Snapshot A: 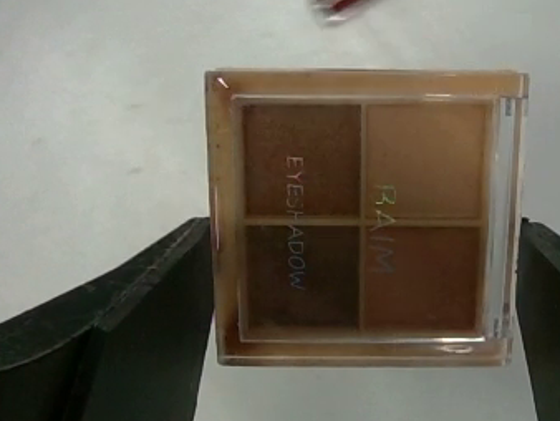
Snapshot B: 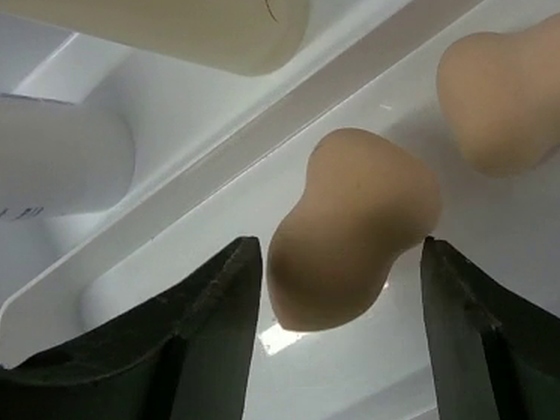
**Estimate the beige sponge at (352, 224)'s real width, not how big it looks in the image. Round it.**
Approx. 1in.

